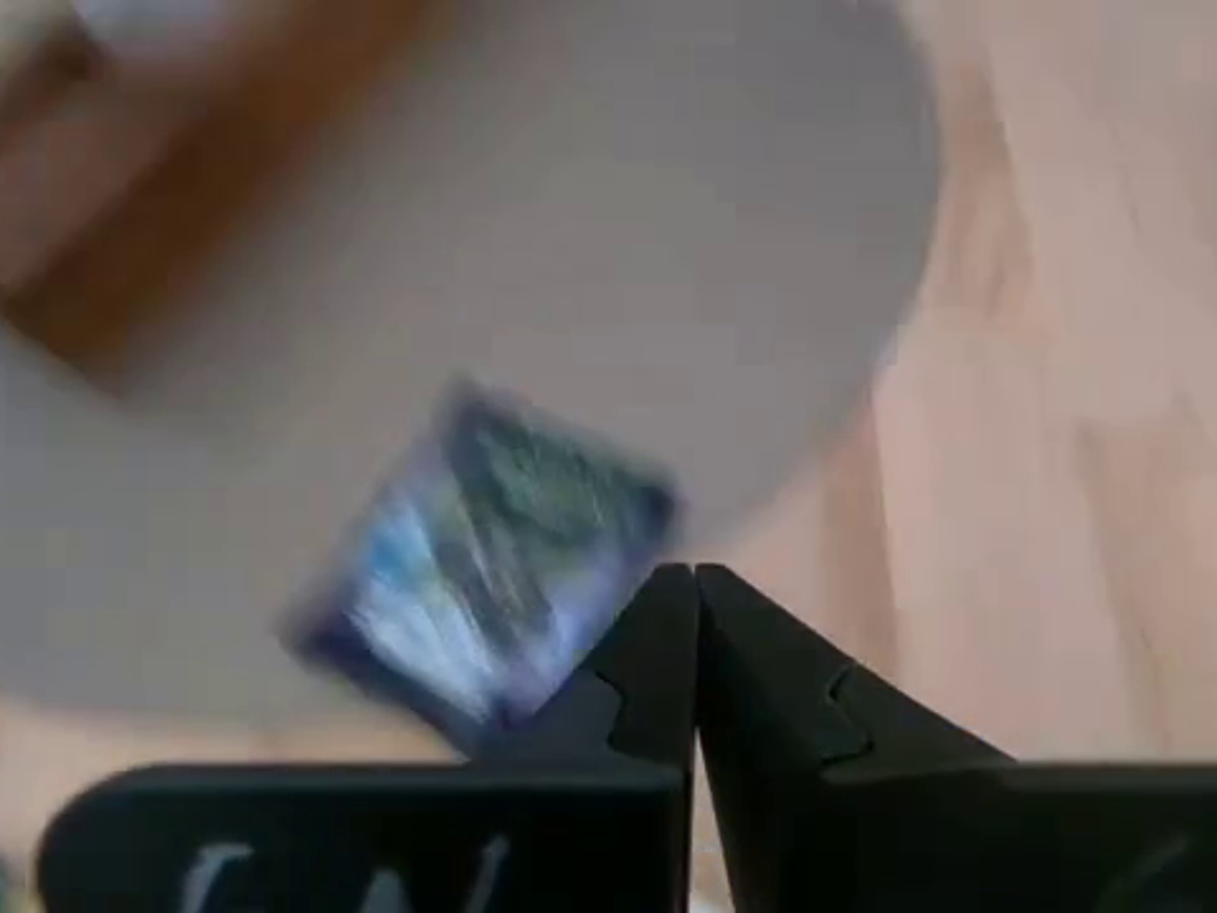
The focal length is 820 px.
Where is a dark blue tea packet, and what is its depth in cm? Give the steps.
Pixel: (503, 554)
Edge pixels: (401, 701), (581, 434)
Apparent size = √((581 - 401)² + (701 - 434)²) = 322 px
Real size ≈ 7.7 cm
Depth = focal length · real size / apparent size = 820 · 7.7 / 322 = 19.6 cm
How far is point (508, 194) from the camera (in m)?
0.25
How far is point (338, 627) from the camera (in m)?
0.19
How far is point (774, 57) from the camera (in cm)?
27.0
